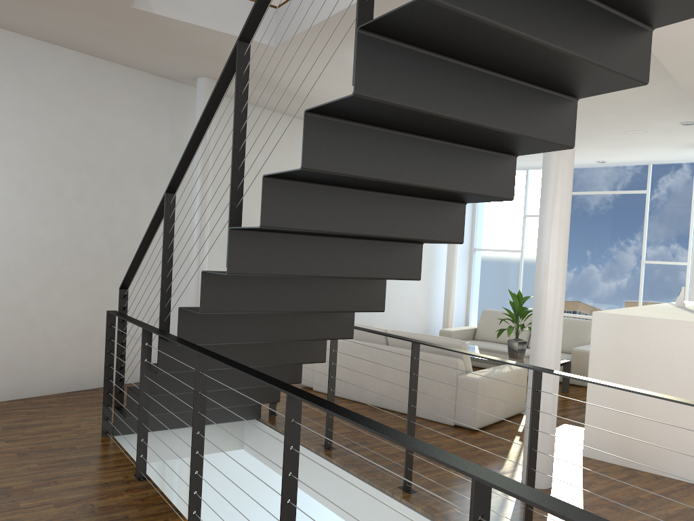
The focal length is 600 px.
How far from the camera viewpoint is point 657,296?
729 cm

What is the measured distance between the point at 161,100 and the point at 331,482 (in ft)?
10.6

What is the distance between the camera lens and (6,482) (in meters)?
2.66

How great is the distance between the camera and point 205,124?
2.43 meters

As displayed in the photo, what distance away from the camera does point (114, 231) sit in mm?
4499

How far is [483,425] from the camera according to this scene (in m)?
3.93

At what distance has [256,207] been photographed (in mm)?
5569

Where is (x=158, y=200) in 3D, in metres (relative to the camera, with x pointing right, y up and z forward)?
(-1.49, 0.60, 4.77)

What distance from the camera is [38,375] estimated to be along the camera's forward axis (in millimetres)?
4135

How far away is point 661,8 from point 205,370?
1862 millimetres

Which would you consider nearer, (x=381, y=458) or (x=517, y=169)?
(x=381, y=458)

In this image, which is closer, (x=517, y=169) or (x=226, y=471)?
(x=226, y=471)

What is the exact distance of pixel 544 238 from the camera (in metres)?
2.93

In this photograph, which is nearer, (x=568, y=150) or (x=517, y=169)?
(x=568, y=150)

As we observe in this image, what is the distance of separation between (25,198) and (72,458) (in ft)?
6.25

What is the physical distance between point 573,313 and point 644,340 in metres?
4.83

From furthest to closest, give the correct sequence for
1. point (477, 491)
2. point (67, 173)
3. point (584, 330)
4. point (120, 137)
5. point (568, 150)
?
point (584, 330) → point (120, 137) → point (67, 173) → point (568, 150) → point (477, 491)

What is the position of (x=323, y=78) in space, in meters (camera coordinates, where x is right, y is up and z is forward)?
(-0.18, 1.48, 4.51)

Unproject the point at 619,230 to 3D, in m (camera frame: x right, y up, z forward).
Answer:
(3.44, 0.58, 7.57)

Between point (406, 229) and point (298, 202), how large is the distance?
482 mm

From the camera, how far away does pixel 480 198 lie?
2.23 metres

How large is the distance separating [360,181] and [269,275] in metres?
0.55

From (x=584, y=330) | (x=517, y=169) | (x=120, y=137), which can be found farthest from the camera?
(x=517, y=169)
